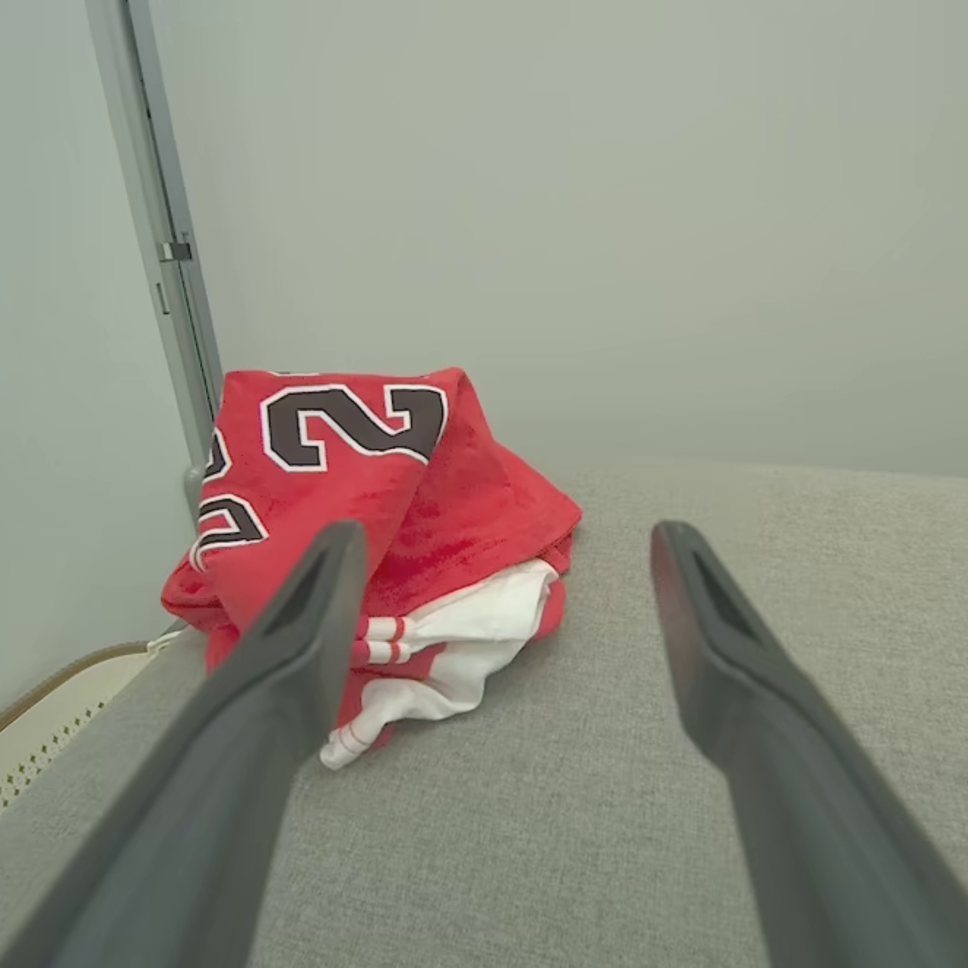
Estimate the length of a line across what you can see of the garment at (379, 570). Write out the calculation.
Physical size ≈ 16.6 cm
Edges: (224, 388), (482, 690)
Size in the image = √((482 − 224)² + (690 − 388)²) = 397 px
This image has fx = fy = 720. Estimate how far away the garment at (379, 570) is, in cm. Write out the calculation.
Distance = focal length × physical size / size in the image = 720 × 16.6 / 397 = 30.1 cm
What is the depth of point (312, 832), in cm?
26.0
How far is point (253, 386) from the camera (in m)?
0.301
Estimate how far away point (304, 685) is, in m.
0.078
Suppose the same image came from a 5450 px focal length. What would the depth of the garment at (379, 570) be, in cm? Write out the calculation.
Distance = focal length × physical size / size in the image = 5450 × 16.6 / 397 = 227.9 cm
